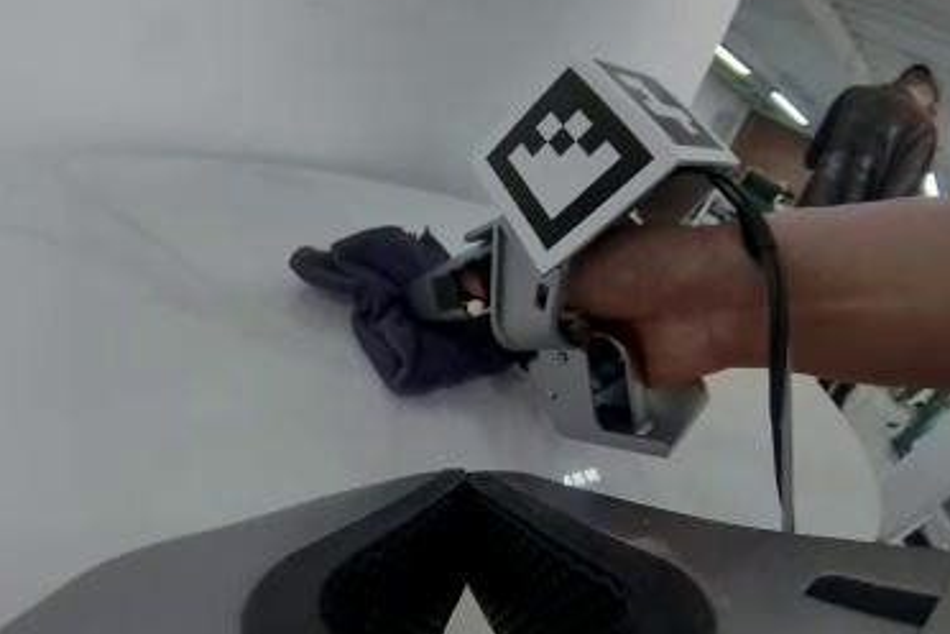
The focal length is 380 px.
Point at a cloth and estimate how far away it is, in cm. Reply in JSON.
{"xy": [392, 315], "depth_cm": 24.1}
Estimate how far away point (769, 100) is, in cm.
409.8
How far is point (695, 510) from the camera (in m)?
0.212
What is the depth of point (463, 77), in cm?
44.3
